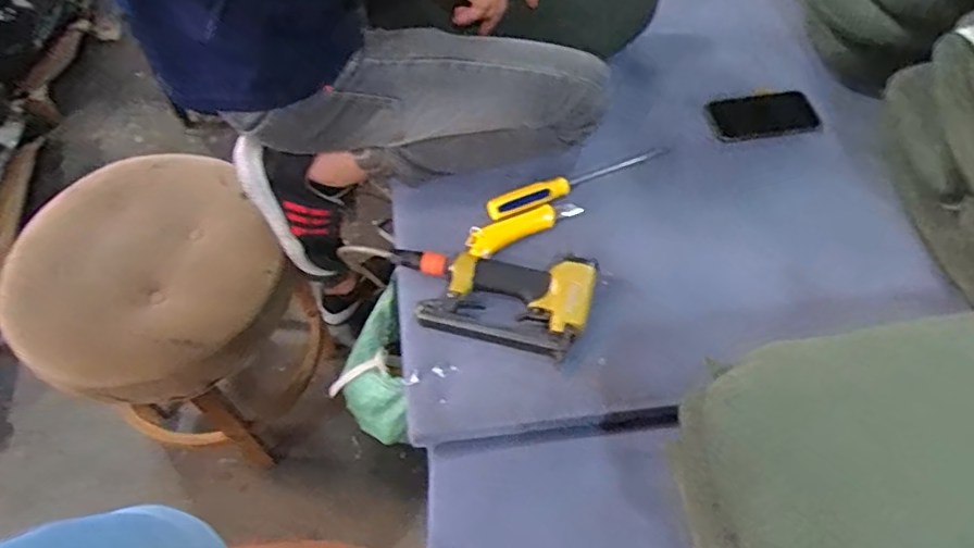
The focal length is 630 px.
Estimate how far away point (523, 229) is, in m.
0.821
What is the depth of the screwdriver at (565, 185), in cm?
86.9
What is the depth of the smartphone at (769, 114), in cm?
94.9
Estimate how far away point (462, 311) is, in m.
0.737
